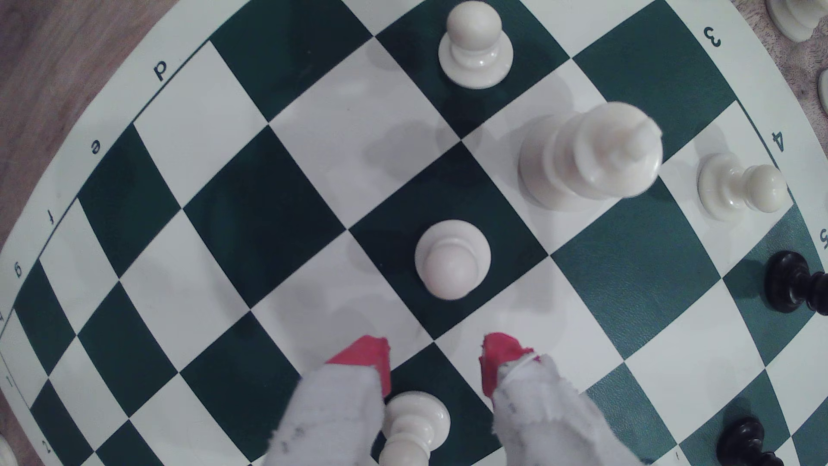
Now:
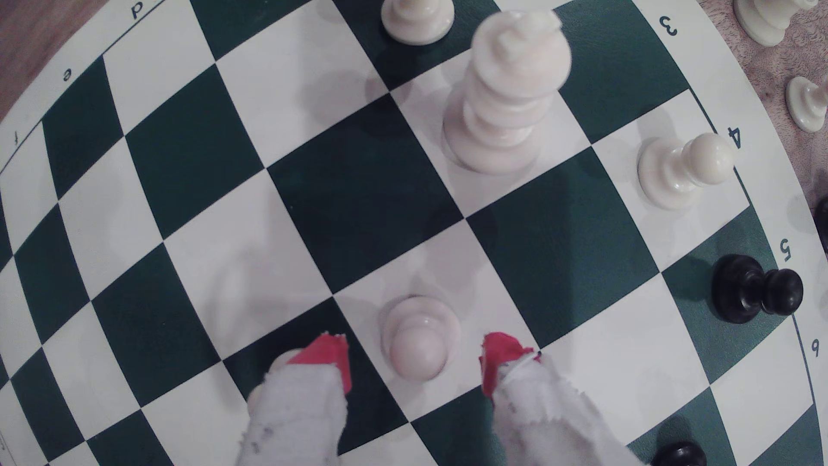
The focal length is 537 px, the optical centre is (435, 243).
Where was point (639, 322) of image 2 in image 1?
[705, 324]
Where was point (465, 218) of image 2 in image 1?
[549, 255]
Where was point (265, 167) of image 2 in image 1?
[347, 228]
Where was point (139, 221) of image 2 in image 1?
[217, 293]
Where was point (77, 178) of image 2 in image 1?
[136, 255]
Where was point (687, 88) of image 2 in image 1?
[734, 100]
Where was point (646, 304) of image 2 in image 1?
[711, 307]
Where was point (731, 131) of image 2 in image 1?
[775, 136]
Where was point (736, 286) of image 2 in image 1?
[786, 284]
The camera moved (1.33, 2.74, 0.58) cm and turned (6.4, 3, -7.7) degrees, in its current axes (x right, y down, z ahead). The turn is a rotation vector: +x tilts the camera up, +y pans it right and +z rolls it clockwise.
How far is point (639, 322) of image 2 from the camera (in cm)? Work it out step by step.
Same point in image 1: (705, 324)
Lens distortion: too large to triangulate
Depth by eye ~ 12.6 cm
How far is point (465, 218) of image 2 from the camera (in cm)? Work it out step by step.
Same point in image 1: (549, 255)
Lens distortion: small
With the camera's turn undone = (549, 255) rotated by (-6.4, -3, 7.7) degrees = (514, 328)
Disparity in y = 328 - 218 = 110 px
Pixels from centre = 328 - 243 = 85 px
Depth = (focal length * move down - pixels from centre * move ahead) / disparity = (537 * 2.74 - 85 * 0.58) / 110 = (1471.38 - 49.3) / 110 = 1422.08 / 110 = 12.9 cm
